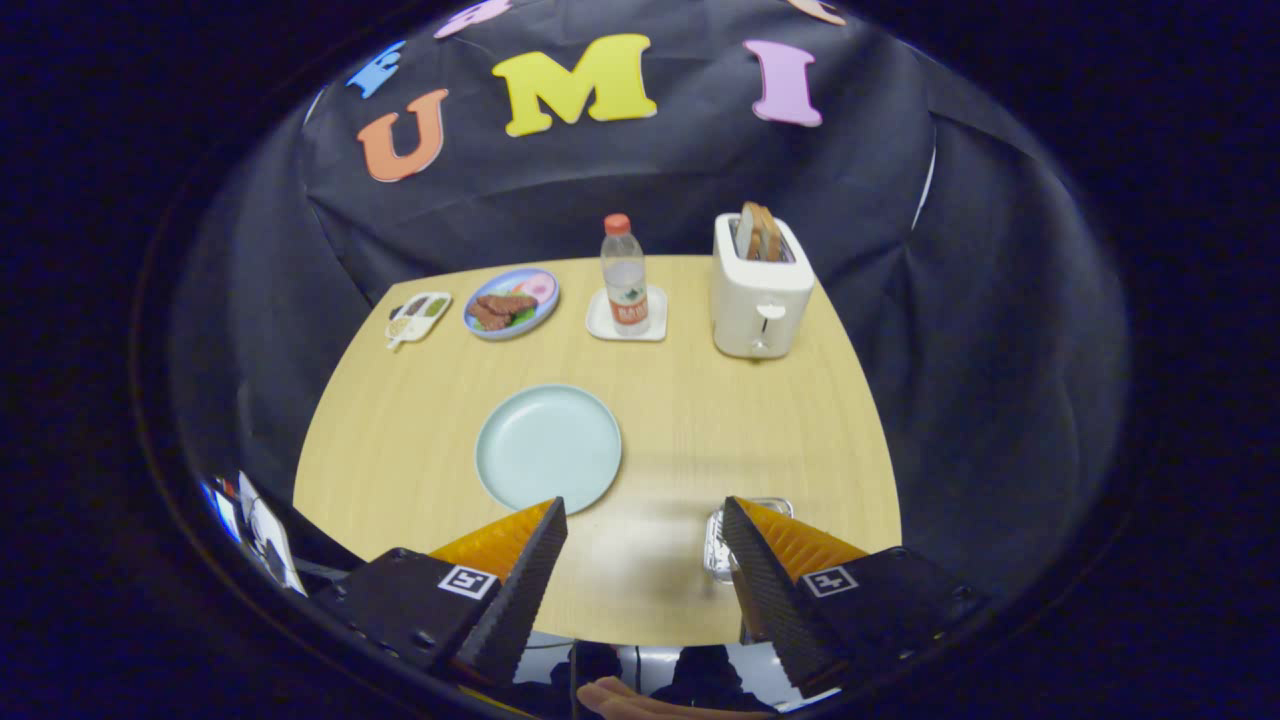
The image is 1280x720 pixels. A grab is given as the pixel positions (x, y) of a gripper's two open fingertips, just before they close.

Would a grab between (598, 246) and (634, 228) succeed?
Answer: Yes

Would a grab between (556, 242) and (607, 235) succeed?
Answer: No

